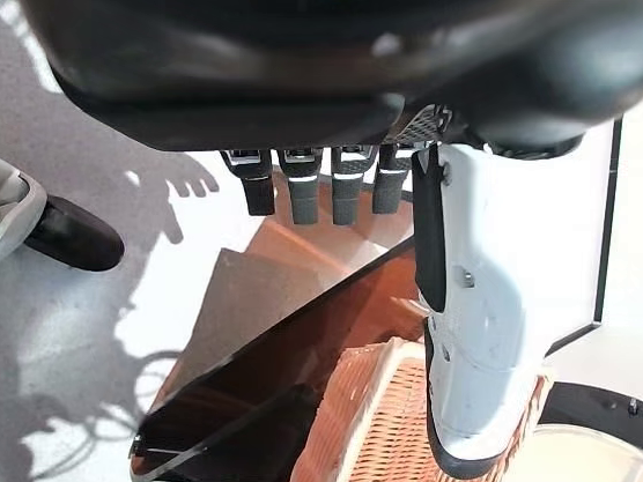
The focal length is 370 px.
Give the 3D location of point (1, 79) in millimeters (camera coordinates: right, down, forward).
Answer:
(-289, -147, 340)

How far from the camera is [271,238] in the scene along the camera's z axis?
0.511 metres

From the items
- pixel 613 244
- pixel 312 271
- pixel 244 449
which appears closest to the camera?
pixel 244 449

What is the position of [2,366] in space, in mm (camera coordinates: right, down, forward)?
(-305, 121, 357)

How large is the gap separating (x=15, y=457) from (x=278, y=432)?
288 mm

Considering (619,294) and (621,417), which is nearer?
(621,417)

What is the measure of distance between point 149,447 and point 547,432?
1.449 feet

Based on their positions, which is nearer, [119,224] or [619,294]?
[119,224]

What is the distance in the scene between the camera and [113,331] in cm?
41.1

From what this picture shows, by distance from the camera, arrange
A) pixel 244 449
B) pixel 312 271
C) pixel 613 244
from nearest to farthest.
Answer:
1. pixel 244 449
2. pixel 312 271
3. pixel 613 244

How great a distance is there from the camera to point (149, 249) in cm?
42.4

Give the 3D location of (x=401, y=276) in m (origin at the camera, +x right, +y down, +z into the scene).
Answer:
(0.067, 0.030, 0.303)

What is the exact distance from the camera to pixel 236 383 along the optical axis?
38.1cm

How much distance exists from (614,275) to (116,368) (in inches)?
51.26

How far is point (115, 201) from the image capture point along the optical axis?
1.311 ft

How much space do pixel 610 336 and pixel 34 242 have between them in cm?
132.1

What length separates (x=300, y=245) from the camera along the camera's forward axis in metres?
0.540

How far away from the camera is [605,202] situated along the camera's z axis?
1.080 m

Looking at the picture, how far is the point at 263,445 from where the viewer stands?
31.0 centimetres

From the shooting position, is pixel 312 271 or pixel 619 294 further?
pixel 619 294

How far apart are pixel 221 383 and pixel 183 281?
0.134 meters

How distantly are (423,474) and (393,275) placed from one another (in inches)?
7.77

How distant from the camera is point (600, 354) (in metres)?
0.950
